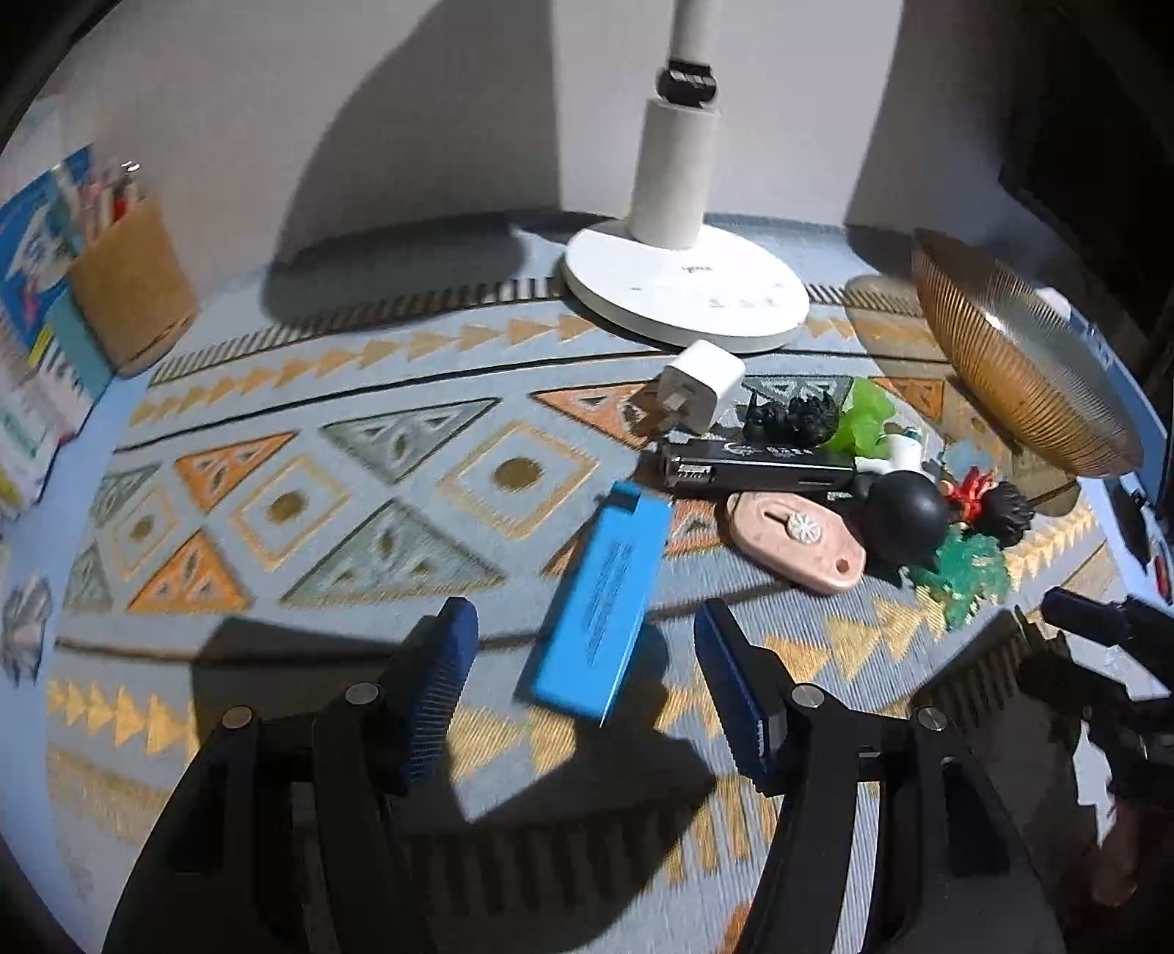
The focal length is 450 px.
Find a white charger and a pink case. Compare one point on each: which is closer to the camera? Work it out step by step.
White charger: at (698, 386), depth ≈ 17.1 cm
Pink case: at (797, 540), depth ≈ 14.6 cm
Compare the depths: 14.6 < 17.1
Answer: pink case
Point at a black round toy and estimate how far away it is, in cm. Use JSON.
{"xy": [903, 518], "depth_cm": 13.5}
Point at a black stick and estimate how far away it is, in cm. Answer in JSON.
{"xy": [756, 467], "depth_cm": 15.6}
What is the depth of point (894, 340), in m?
0.255
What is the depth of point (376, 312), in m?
0.235
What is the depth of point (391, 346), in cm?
21.7
